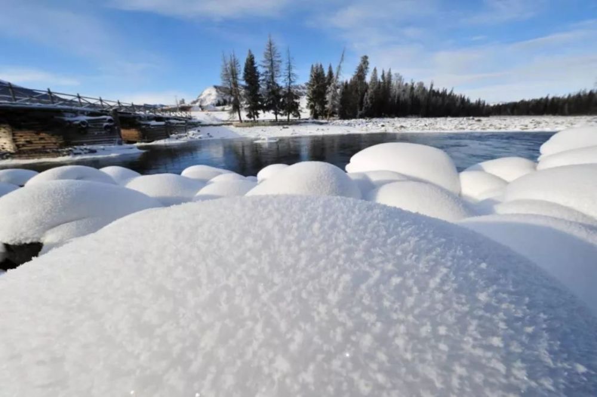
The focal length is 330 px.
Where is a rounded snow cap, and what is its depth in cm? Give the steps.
Position in the image: (408, 162)
Edges: (352, 156), (457, 172)
Size in pixels = √((457 - 352)² + (172 - 156)²) = 106 px
Physical size ≈ 115.0 cm
Depth = focal length × physical size / size in pixels = 330 × 115.0 / 106 = 358.0 cm
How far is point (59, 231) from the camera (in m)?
2.53
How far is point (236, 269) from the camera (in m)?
1.76
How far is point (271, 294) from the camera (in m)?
1.74
